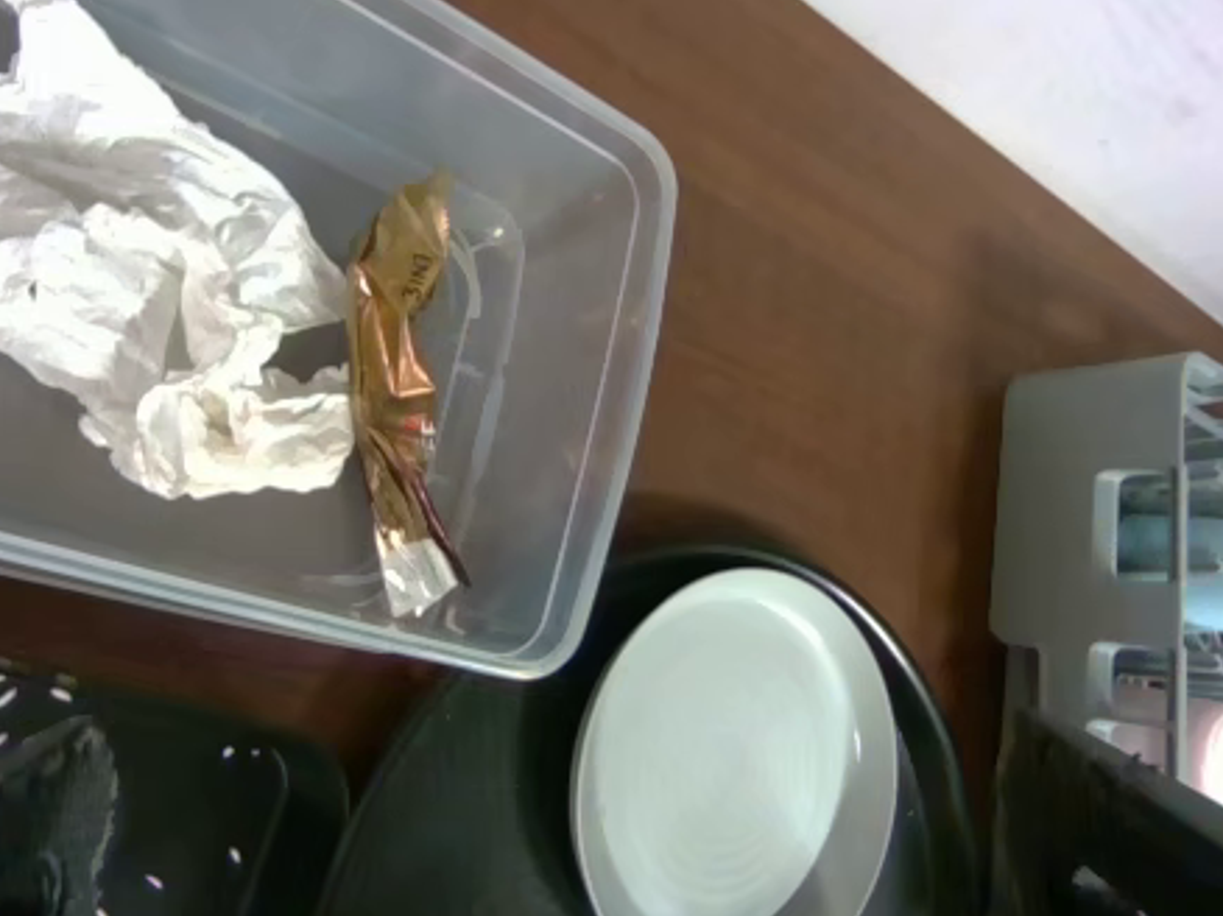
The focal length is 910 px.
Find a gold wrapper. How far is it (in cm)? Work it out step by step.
Pixel: (397, 269)
Edges: (396, 195), (413, 614)
Size in pixels = √((413 − 396)² + (614 − 195)²) = 419 px
Physical size ≈ 15.2 cm
Depth = focal length × physical size / size in pixels = 910 × 15.2 / 419 = 33.0 cm
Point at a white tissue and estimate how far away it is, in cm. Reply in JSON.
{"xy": [73, 222], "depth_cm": 26.2}
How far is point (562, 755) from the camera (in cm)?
37.9
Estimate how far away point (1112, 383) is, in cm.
52.2
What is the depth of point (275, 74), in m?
0.33
